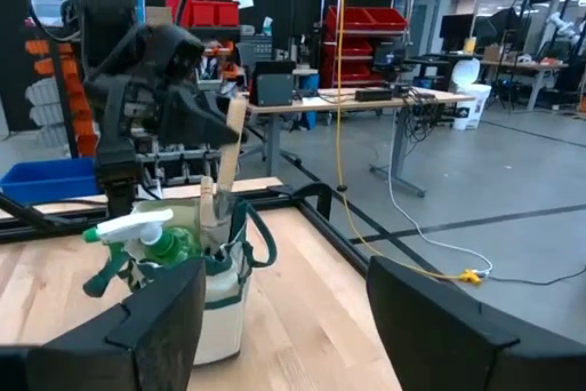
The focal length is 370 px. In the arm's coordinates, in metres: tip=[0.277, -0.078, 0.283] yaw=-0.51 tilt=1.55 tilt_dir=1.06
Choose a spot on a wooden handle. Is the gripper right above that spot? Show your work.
Wooden handle: pixel (238, 104)
Going straight down, the gripper lands: below the picture
Error right in the picture ~ -0.021 m
Error up in the picture ~ 0.283 m
Picture right, in the arm's axes = (cos(yaw), sin(yaw)) = (cos(-0.51), sin(-0.51)) = (0.873, -0.488)
Picture up, in the arm's axes = (-sin(yaw), cos(yaw)) = (0.488, 0.873)
Move = error right * picture right + error up * picture up = -0.021 * (0.873, -0.488) + 0.283 * (0.488, 0.873) = (0.120, 0.257) m
Target = tip + move = (0.277, -0.078) + (0.120, 0.257) = (0.397, 0.179) m
Length of the move = sqrt(0.120**2 + 0.257**2) = 0.284 m
Lined up (within 0.02 m)? 0.284 >= 0.02, so no
